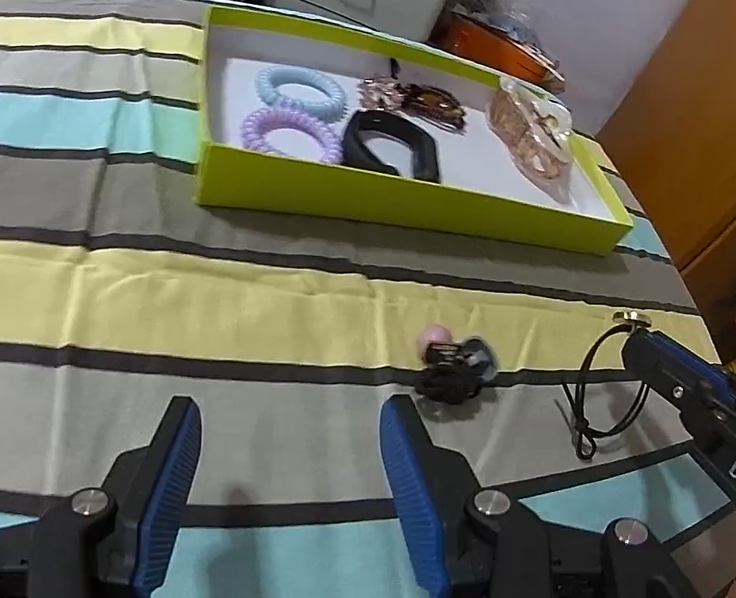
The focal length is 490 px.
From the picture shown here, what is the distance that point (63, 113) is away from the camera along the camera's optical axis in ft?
0.652

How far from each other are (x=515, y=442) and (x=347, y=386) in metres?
0.080

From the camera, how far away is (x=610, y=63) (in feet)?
4.106

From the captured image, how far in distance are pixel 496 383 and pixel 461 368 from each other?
0.032m

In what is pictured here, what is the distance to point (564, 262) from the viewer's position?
0.293 metres

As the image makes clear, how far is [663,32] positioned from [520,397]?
150.1cm

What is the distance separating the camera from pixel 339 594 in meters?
0.136

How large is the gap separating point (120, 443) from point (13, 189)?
122mm

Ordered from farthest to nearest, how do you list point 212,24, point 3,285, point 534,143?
point 534,143, point 212,24, point 3,285

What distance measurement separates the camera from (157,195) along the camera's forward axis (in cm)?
19.3

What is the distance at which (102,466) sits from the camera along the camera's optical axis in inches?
5.03

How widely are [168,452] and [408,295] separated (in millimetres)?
146

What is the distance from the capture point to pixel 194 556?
4.94 inches

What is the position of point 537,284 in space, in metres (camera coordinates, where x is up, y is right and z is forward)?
(0.008, 0.097, 0.267)

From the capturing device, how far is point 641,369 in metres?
0.204

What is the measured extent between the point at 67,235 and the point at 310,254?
0.103 m

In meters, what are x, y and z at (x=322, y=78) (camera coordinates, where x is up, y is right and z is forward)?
(0.138, -0.025, 0.285)

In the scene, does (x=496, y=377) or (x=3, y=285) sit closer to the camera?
(x=3, y=285)

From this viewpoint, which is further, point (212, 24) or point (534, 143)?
point (534, 143)

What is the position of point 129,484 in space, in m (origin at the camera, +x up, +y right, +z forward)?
(-0.036, -0.044, 0.080)

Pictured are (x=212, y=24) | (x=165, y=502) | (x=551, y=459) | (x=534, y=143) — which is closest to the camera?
(x=165, y=502)

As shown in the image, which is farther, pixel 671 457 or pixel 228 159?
pixel 671 457

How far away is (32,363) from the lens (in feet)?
0.439
